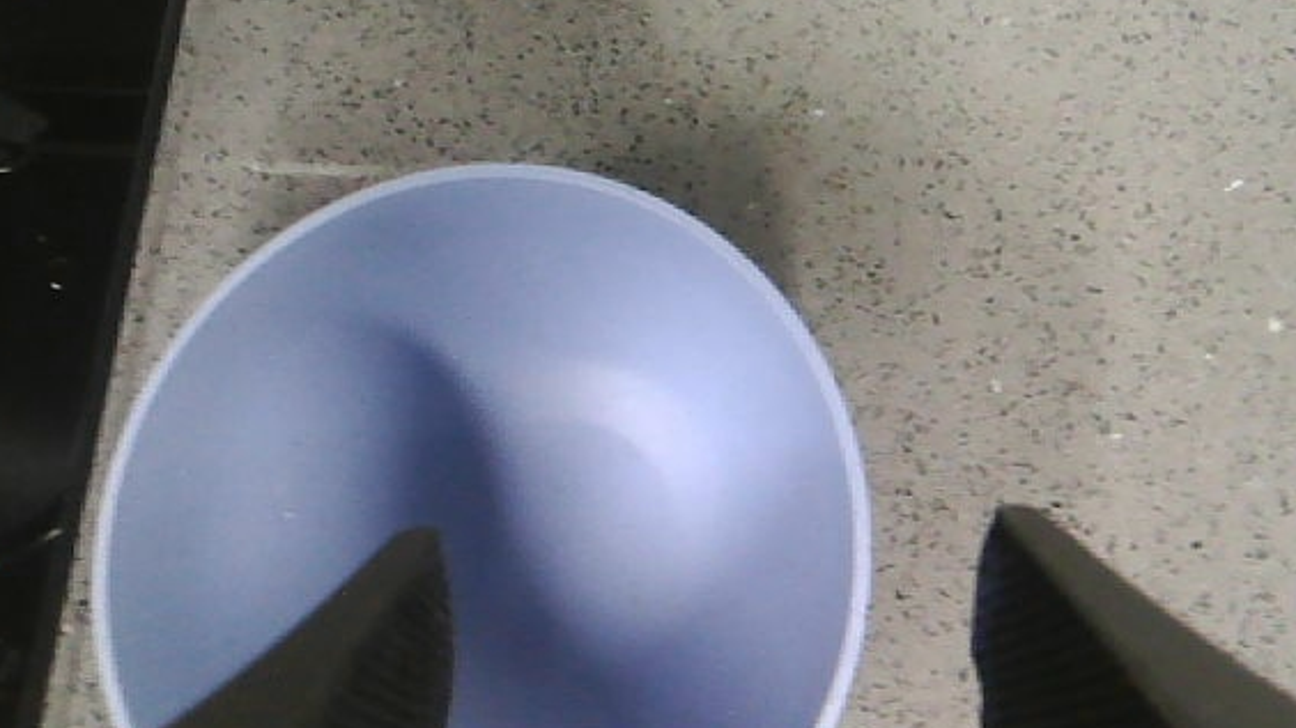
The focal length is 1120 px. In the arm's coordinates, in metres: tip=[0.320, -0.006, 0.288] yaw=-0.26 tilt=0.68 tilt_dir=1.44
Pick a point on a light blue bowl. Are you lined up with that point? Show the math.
Light blue bowl: pixel (522, 359)
Going straight down, the gripper lands at: (786, 628)
Offset right in the image ≈ -0.065 m
Offset up in the image ≈ 0.068 m
Image right, in the arm's axes = (cos(yaw), sin(yaw)) = (cos(-0.26), sin(-0.26)) = (0.966, -0.257)
Image up, in the arm's axes = (-sin(yaw), cos(yaw)) = (0.257, 0.966)
Move = offset right × image right + offset up × image up = -0.065 × (0.966, -0.257) + 0.068 × (0.257, 0.966) = (-0.045, 0.082) m
Target = tip + move = (0.320, -0.006) + (-0.045, 0.082) = (0.275, 0.076) m
Length of the move = √((-0.045)² + 0.082²) = 0.094 m
Lined up (within 0.02 m)? 0.094 ≥ 0.02, so no
